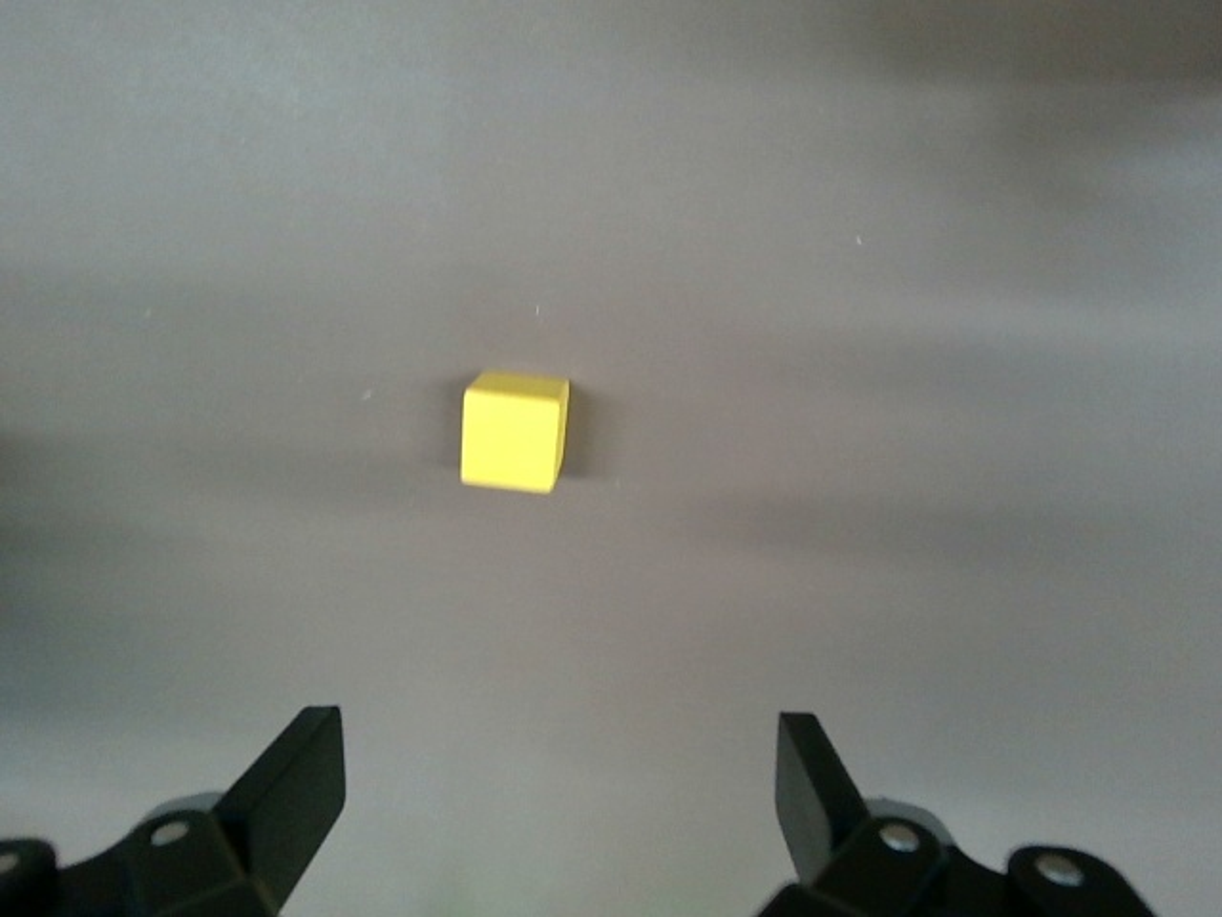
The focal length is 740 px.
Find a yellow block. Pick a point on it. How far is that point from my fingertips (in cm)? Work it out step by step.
Where the fingertips would meet: pixel (567, 730), depth ≈ 16.4 cm
Yellow block: pixel (514, 430), depth ≈ 37.7 cm
Ahead = object depth - fingertip depth = 37.7 - 16.4 = 21.3 cm
Right of the fingertips ≈ -4.1 cm
Down from the fingertips ≈ -7.5 cm
Total distance = sqrt(ahead^2 + right^2 + down^2) = sqrt(21.3^2 + (-4.1)^2 + (-7.5)^2) = 23.0 cm
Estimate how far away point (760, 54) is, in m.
0.357
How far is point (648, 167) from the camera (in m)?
0.377
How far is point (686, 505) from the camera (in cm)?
44.0
